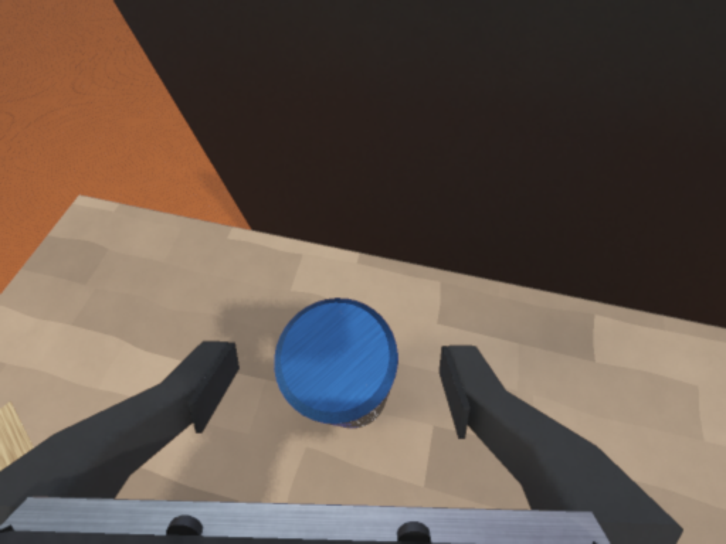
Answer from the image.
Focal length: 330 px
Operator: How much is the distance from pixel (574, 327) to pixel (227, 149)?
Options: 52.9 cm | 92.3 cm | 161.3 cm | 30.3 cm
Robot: 52.9 cm
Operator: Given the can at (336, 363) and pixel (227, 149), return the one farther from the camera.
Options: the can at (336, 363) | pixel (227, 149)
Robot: pixel (227, 149)
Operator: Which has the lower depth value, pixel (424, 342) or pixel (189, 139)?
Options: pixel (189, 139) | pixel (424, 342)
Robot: pixel (424, 342)
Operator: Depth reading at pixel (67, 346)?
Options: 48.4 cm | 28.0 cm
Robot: 28.0 cm
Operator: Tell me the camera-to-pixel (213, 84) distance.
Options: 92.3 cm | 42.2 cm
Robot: 42.2 cm
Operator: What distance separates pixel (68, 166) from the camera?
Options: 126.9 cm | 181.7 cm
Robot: 126.9 cm
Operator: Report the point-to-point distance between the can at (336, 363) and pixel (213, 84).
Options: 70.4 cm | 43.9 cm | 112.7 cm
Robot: 43.9 cm
